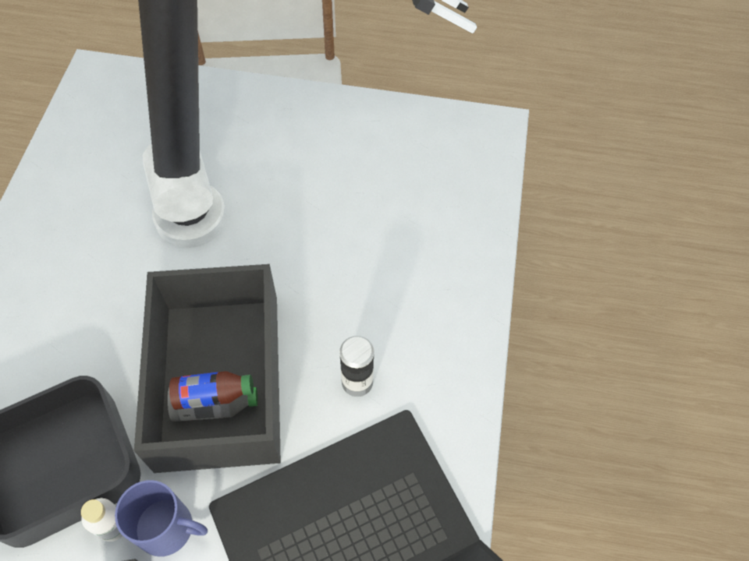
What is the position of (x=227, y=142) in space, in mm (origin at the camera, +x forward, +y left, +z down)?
(1523, 297, -280)

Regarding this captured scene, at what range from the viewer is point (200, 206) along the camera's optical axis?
131.9cm

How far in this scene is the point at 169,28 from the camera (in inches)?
39.57

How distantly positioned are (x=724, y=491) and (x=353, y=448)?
136.7cm

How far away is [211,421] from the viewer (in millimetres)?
1232

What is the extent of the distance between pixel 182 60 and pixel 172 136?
154mm

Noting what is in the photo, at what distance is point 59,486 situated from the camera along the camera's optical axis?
1177 mm

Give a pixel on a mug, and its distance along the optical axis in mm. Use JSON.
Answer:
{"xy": [154, 516], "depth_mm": 1155}

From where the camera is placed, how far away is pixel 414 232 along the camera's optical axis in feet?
4.664

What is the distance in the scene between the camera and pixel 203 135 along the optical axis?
5.020 ft

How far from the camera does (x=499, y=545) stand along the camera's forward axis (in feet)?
6.572

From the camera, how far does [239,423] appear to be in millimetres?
1231

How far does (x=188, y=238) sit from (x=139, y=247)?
0.338ft

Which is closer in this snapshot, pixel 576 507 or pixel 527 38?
pixel 576 507

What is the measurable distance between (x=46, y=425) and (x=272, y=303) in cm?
41.5

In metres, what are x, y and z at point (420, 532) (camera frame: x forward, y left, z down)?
(1.140, -0.070, 0.382)

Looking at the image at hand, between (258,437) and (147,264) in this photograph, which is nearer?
(258,437)

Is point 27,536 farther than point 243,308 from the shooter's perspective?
No
